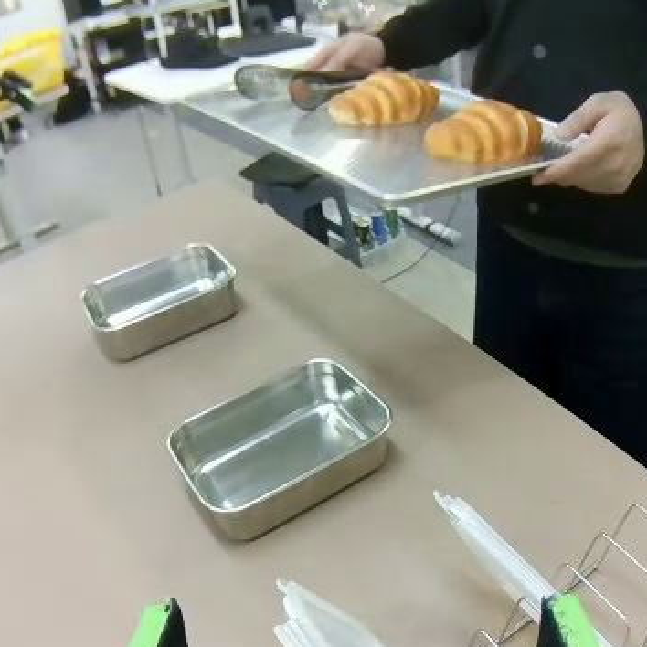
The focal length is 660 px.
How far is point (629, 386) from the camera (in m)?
0.817
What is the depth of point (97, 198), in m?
3.340
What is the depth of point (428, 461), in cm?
61.0
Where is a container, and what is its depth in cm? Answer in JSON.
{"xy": [289, 443], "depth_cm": 64.7}
